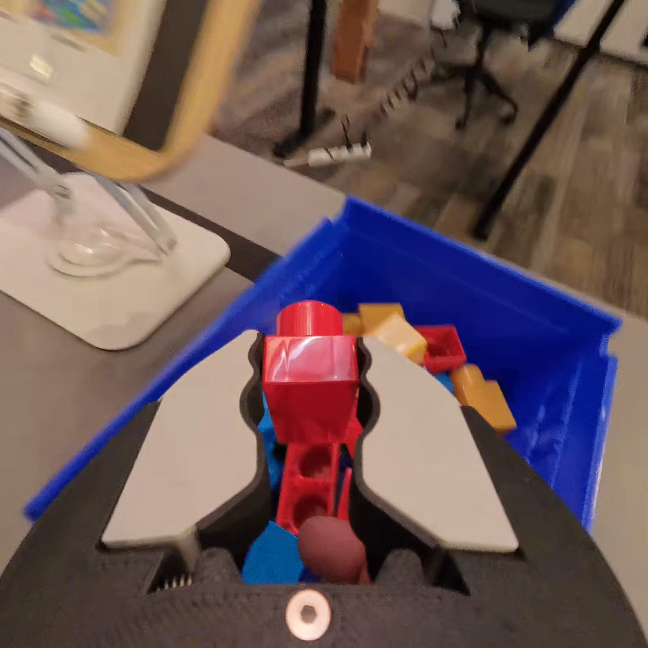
pixel column 238, row 543/the red Mega block near column 309, row 375 farther from lens = The red Mega block near column 309, row 375
3D distance between the blue bin near column 485, row 281 and the red Mega block near column 309, row 375 = 211 mm
direct distance pixel column 243, row 131–pixel column 544, row 267 = 1613 mm
